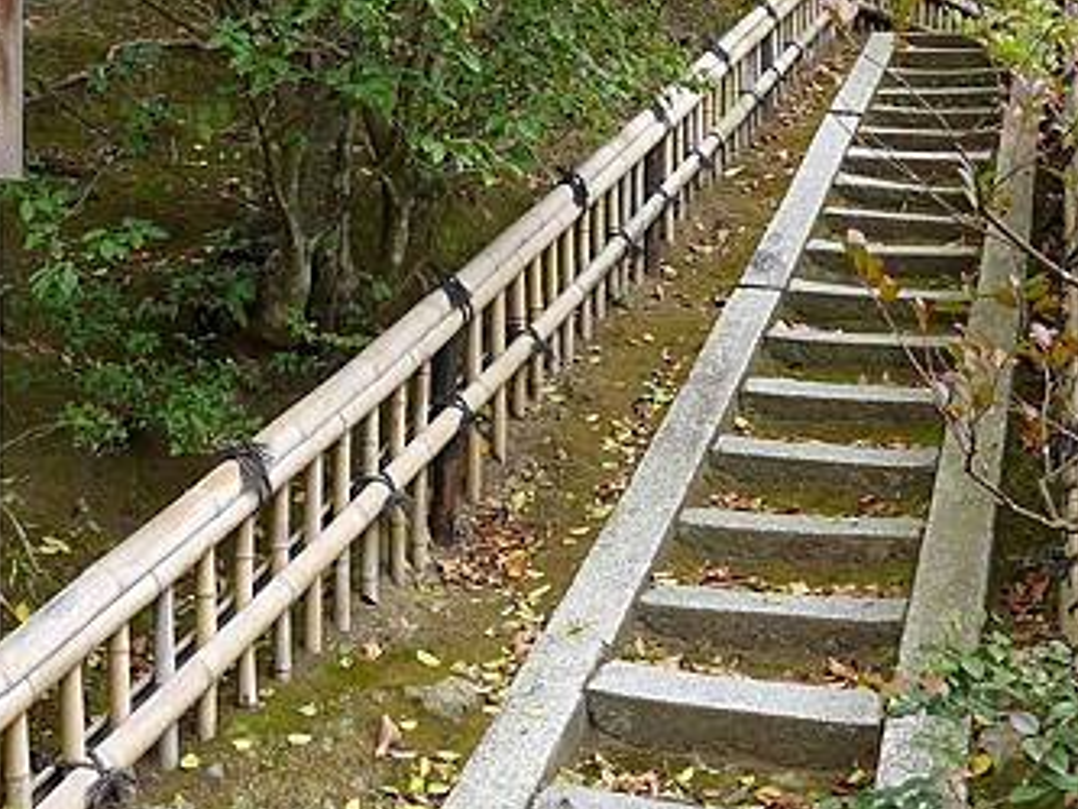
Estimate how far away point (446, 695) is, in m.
4.559
